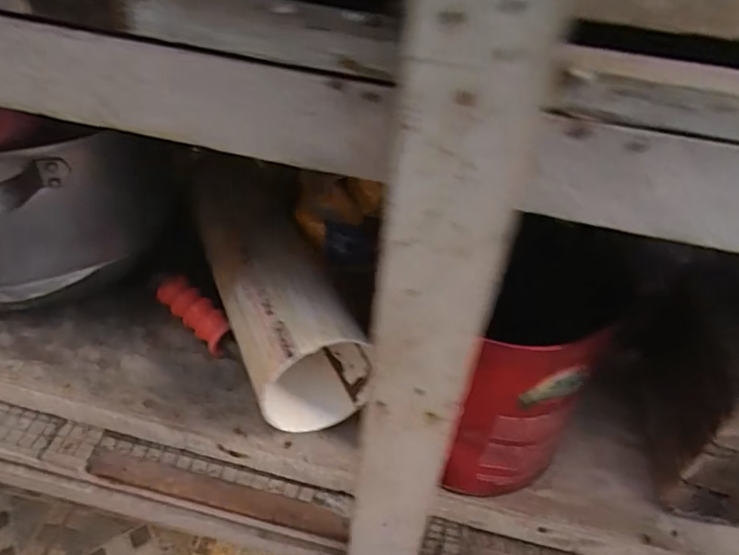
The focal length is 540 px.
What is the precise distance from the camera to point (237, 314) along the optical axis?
1.310 feet

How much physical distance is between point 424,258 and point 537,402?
16.9 cm

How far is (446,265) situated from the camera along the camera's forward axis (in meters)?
0.21

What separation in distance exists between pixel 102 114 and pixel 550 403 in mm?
290

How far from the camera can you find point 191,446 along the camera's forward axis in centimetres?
43.7

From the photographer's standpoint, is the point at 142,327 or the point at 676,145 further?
the point at 142,327

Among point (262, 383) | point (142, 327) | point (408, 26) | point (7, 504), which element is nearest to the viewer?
point (408, 26)

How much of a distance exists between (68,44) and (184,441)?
0.32 metres

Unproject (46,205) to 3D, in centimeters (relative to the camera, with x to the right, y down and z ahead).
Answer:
(-23.6, -5.3, 39.3)

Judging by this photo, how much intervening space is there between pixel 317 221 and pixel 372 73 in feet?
0.87

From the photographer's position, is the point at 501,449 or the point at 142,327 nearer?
the point at 501,449

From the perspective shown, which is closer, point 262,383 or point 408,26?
point 408,26

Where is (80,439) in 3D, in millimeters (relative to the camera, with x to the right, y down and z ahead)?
(-240, 134, 446)

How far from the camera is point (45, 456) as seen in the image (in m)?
0.43

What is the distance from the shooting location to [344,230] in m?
0.44

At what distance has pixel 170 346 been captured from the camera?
0.47 m

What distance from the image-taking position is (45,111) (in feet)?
0.76

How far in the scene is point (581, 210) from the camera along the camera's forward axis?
20.6cm

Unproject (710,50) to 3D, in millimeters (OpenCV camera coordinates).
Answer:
(120, -80, 189)

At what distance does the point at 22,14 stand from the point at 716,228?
0.889 ft

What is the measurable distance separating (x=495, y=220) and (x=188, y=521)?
383mm

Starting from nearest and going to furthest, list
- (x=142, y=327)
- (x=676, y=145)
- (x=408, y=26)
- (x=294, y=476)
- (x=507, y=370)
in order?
(x=408, y=26) → (x=676, y=145) → (x=507, y=370) → (x=294, y=476) → (x=142, y=327)

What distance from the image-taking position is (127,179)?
414 millimetres
